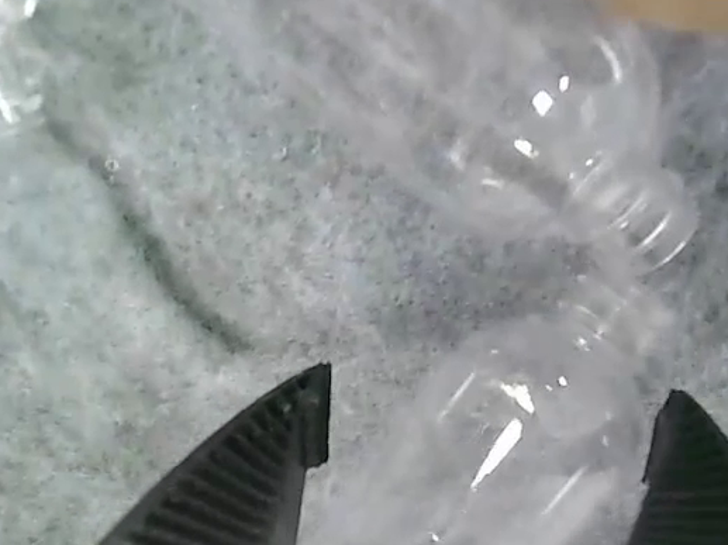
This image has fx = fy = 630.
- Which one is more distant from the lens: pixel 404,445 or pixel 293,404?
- Pixel 404,445, it's more distant.
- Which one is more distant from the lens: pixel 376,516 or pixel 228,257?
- Pixel 376,516, it's more distant.
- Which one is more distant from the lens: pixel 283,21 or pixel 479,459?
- Pixel 479,459, it's more distant.
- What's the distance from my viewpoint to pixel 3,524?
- About 16.4cm.
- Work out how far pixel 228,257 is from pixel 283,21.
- About 4.8cm, straight-line.
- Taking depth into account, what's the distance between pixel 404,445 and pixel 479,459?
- It comes to 1.9cm.
